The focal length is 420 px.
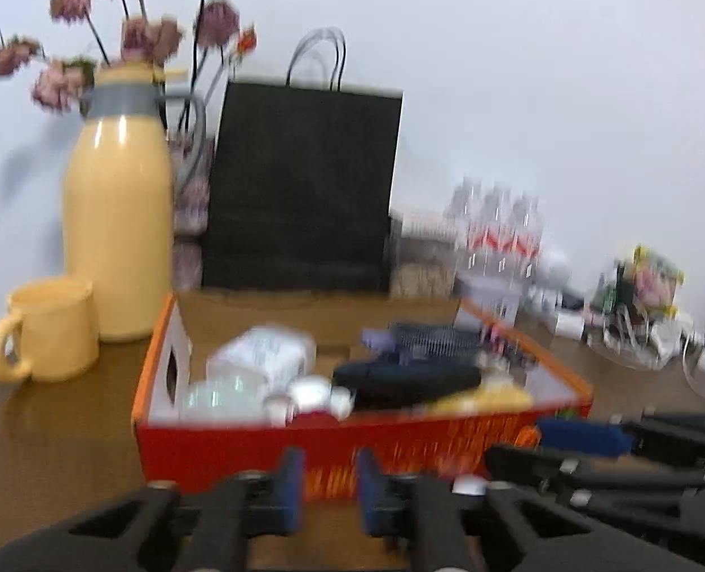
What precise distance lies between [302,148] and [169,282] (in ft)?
0.842

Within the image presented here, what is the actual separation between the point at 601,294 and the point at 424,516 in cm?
91.1

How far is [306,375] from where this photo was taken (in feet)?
1.201

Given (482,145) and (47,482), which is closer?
(47,482)

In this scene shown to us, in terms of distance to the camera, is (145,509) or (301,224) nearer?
(145,509)

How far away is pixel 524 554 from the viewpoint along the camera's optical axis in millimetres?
58

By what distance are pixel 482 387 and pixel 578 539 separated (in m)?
0.259

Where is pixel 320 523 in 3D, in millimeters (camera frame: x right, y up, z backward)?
(-18, -141, -221)

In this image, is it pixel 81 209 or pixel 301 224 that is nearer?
pixel 81 209

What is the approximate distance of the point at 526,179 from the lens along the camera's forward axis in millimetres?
736

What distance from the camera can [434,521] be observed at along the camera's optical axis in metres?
0.073

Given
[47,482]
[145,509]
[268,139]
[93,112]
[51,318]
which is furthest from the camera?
[268,139]

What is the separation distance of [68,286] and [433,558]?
447 mm

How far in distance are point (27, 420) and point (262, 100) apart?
487 millimetres

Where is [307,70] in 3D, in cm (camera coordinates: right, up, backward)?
(-6.8, 36.3, -63.1)

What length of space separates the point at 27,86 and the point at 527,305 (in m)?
1.042

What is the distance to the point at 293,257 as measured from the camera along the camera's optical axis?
598 mm

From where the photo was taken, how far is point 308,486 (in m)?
0.224

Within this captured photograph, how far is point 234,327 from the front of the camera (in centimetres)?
41.4

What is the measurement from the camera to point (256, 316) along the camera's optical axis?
419mm

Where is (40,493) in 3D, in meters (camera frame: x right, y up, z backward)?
(-0.205, -0.126, -0.192)

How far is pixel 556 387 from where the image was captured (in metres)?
0.324

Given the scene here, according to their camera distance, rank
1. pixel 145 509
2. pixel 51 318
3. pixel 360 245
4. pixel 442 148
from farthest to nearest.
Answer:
pixel 442 148, pixel 360 245, pixel 51 318, pixel 145 509
